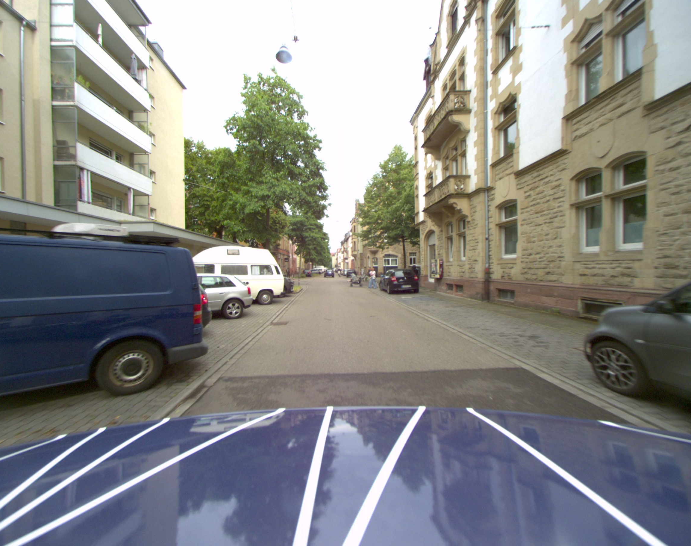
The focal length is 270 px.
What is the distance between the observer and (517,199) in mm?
9553

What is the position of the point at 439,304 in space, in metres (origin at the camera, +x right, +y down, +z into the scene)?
(3.77, 1.27, 11.40)

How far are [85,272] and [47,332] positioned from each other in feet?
2.33

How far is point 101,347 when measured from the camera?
297cm

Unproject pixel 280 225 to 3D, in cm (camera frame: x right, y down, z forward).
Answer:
(-797, -565, 3239)

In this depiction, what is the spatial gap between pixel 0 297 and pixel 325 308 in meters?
9.14

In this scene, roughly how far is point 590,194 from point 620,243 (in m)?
2.84

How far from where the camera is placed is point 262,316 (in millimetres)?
9679

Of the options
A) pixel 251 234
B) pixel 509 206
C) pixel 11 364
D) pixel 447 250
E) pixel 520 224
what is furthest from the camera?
pixel 251 234

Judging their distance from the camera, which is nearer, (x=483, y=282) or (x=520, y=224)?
(x=520, y=224)

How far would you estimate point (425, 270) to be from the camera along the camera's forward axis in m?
18.8

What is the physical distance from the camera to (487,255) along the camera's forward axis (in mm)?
11264

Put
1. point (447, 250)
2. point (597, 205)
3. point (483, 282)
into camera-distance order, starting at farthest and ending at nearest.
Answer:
point (447, 250) → point (483, 282) → point (597, 205)

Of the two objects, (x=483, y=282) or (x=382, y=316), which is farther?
(x=483, y=282)

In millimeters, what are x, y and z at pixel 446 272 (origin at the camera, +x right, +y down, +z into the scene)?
(5294, -49, 14811)

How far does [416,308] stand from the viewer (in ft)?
34.0

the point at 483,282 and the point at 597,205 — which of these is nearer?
the point at 597,205

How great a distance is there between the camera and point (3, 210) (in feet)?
21.3

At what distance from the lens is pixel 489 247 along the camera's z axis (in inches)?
441

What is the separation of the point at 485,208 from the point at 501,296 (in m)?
3.51

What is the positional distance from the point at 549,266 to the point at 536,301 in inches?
46.6

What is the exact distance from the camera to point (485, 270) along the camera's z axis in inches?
446

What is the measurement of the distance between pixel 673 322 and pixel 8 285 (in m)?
6.54
